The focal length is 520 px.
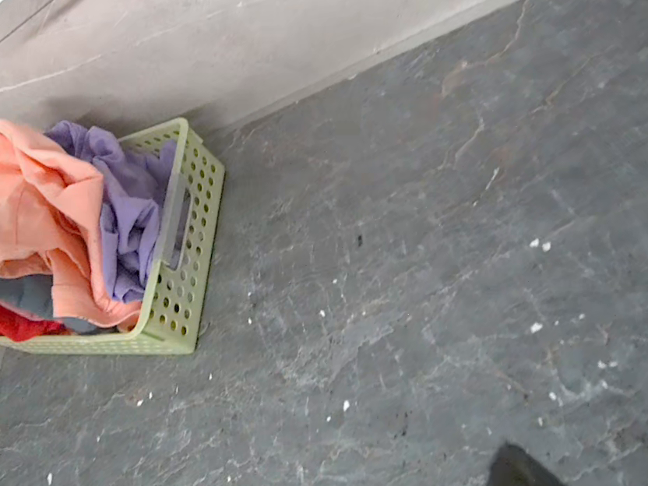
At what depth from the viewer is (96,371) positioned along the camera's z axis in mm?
545

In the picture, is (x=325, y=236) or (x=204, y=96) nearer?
(x=325, y=236)

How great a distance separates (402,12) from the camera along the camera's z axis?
507 mm

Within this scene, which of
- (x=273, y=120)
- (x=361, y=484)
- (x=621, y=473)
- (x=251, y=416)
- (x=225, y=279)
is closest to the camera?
(x=621, y=473)

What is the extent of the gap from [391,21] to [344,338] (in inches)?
11.50

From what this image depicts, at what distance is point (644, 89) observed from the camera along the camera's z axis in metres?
0.394

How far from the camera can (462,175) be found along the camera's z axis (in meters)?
0.431

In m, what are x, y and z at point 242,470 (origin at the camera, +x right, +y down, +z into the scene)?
(-0.067, 0.163, 0.426)

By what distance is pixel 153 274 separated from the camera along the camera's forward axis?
433mm

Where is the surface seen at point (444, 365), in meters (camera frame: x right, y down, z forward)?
(0.076, 0.074, 0.386)

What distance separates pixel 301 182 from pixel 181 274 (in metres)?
0.140

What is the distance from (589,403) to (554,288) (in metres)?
0.065

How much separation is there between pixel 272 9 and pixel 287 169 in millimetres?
148

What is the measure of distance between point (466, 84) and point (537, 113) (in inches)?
2.54

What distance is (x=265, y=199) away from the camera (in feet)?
1.710

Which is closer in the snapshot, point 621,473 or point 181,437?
point 621,473

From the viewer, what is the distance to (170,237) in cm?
45.1

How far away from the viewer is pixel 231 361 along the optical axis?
469 millimetres

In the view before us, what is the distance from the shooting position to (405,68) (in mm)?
499

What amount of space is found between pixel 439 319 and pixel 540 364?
0.215ft

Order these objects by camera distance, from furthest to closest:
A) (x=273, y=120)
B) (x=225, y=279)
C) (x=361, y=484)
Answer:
(x=273, y=120)
(x=225, y=279)
(x=361, y=484)

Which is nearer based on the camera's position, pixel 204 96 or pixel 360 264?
pixel 360 264

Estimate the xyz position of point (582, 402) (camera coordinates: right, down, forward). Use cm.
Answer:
(14.2, 8.1, 34.6)
